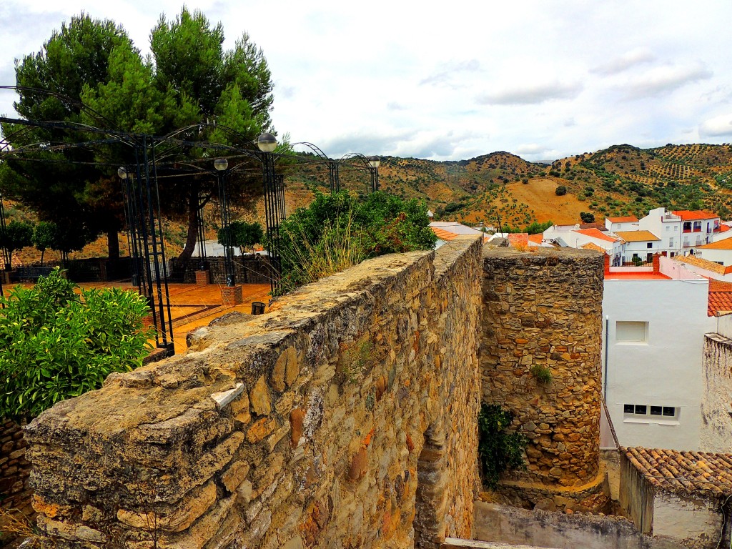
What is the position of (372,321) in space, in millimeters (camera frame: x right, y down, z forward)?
(35, 243, 2455)

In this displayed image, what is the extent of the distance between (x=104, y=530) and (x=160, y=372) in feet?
1.45

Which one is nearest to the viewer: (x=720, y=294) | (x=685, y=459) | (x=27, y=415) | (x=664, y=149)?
(x=27, y=415)

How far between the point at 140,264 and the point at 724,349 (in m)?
13.1

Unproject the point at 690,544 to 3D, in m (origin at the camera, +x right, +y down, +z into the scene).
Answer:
(4.53, 3.76, 6.59)

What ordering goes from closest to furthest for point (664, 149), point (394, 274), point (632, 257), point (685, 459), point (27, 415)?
point (394, 274), point (27, 415), point (685, 459), point (632, 257), point (664, 149)

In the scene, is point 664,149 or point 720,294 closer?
point 720,294

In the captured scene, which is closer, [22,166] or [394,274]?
[394,274]

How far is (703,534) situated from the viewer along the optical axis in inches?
261

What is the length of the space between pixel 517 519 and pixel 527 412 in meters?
2.54

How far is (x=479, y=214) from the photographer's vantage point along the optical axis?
52188 millimetres

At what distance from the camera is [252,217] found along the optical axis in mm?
25984

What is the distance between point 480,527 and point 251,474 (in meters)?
5.39

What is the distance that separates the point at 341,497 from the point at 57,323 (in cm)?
288

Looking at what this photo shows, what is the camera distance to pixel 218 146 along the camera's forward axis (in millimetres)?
8398

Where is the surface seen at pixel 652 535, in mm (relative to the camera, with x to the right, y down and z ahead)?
(3688, 3365, 6090)

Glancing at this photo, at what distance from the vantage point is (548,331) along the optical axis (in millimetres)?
8078

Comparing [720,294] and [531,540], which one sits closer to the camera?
[531,540]

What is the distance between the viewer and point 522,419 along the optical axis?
836 cm

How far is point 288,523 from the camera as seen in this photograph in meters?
1.71

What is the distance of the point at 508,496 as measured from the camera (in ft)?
27.6

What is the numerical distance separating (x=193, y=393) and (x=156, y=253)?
230 inches

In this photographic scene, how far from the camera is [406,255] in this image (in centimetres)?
375
